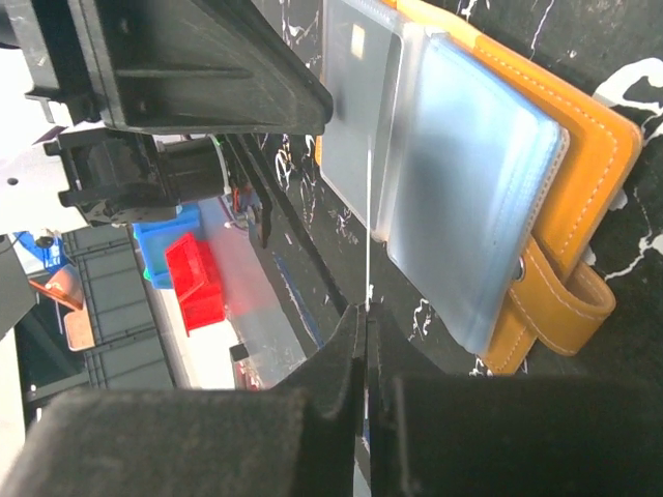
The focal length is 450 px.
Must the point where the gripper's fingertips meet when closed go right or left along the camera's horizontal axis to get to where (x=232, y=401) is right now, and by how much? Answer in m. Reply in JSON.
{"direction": "left", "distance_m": 0.020}

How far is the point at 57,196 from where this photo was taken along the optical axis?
392 millimetres

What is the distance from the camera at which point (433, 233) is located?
15.6cm

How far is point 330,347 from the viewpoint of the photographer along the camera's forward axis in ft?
0.33

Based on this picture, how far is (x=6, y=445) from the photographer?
8.006 feet

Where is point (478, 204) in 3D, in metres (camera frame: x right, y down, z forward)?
(0.043, -0.013, 0.128)

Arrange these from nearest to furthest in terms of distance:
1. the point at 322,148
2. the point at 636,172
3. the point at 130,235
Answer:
the point at 636,172, the point at 322,148, the point at 130,235

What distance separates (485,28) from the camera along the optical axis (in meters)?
0.13

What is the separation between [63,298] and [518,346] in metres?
2.82

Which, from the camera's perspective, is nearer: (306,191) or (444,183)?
(444,183)

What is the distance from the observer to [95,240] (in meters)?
2.78

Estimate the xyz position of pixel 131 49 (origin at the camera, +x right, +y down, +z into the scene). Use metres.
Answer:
(-0.075, -0.075, 0.177)

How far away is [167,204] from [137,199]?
2.7 centimetres

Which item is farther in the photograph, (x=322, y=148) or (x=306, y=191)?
(x=306, y=191)

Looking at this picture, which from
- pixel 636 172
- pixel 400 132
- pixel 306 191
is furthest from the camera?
pixel 306 191

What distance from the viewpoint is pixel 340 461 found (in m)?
0.05

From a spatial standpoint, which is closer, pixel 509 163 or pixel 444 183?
pixel 509 163

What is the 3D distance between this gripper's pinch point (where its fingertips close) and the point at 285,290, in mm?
295

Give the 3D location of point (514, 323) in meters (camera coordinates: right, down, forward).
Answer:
(0.060, 0.025, 0.141)

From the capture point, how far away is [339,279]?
0.30 m

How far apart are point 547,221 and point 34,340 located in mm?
3141

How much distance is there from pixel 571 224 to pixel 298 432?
0.10 meters

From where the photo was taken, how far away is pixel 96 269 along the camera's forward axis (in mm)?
2694

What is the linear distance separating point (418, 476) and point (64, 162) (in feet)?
1.46

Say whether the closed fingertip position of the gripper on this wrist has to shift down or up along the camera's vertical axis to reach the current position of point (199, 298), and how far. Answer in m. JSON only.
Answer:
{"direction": "down", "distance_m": 0.073}

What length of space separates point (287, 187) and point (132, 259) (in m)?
2.69

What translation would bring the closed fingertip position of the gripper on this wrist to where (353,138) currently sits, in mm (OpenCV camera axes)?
(-3, -68, 45)
